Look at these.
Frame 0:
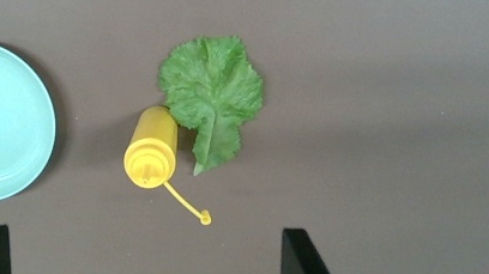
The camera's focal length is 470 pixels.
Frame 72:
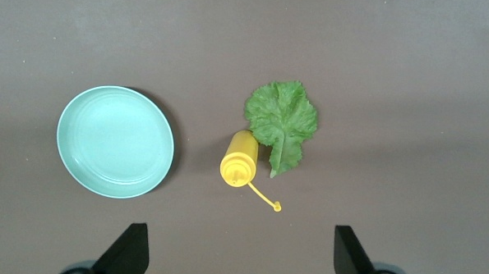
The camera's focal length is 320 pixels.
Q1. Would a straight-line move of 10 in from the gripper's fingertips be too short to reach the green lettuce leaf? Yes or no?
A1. yes

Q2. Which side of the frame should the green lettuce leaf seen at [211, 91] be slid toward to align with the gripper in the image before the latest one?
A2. left

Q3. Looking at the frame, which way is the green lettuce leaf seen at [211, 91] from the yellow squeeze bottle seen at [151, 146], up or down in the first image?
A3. up

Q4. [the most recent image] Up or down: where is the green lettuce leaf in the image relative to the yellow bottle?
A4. up

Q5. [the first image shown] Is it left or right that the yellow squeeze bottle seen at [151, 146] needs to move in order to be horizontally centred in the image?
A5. right

